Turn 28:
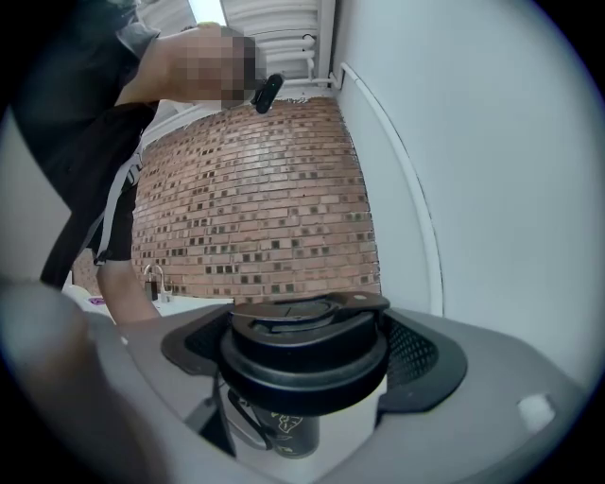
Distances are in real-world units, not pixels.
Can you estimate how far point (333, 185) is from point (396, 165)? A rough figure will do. approx. 0.39 m
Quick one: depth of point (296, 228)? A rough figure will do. approx. 0.78 m
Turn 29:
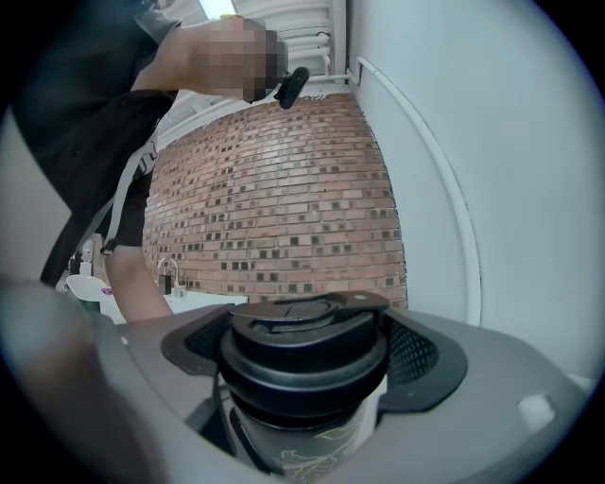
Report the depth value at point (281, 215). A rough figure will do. approx. 0.76 m
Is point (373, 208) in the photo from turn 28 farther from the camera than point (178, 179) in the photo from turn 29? no
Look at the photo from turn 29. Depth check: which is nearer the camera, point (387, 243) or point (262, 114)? point (387, 243)
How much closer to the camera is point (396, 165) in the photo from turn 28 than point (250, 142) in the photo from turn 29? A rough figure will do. 0.42 m
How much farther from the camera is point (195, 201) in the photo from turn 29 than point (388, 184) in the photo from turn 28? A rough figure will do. 0.30 m
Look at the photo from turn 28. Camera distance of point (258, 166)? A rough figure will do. approx. 0.85 m
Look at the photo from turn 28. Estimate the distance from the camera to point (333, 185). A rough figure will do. approx. 0.82 m
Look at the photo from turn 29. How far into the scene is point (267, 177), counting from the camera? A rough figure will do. approx. 0.82 m
